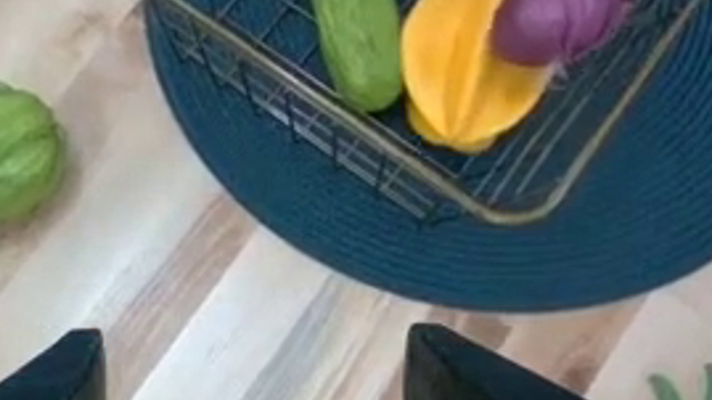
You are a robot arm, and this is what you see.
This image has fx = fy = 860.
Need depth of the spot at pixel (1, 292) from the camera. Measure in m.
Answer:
0.42
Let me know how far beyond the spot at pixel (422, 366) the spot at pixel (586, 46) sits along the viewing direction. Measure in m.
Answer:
0.30
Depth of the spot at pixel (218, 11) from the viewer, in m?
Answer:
0.48
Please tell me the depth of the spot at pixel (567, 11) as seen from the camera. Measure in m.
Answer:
0.39
